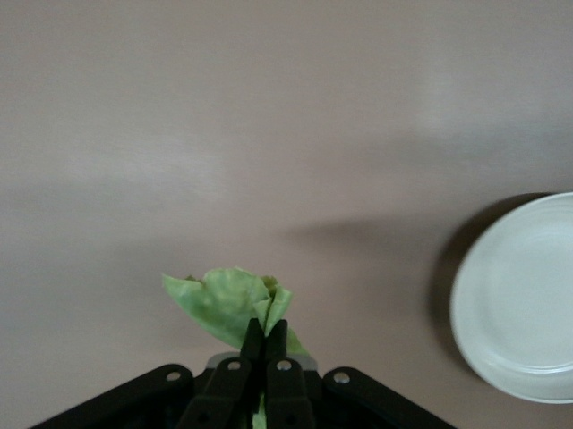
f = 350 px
> how far past the lettuce at column 227, row 304 is the beige plate at column 525, row 300, depth-wise
A: 16.7 cm
B: 4.0 cm
C: 8.2 cm
A: 16.7 cm
> Could you estimate how far the point at column 527, row 271 is from the camera?
A: 31.9 cm
B: 52.8 cm
A: 31.9 cm
> Which one is closer up, the point at column 45, row 341 or the point at column 310, row 106?
A: the point at column 45, row 341
B: the point at column 310, row 106
B: the point at column 310, row 106
> Let me know the depth of the point at column 517, row 311.
A: 131.4 cm
B: 263.7 cm
C: 32.6 cm
D: 65.4 cm
C: 32.6 cm
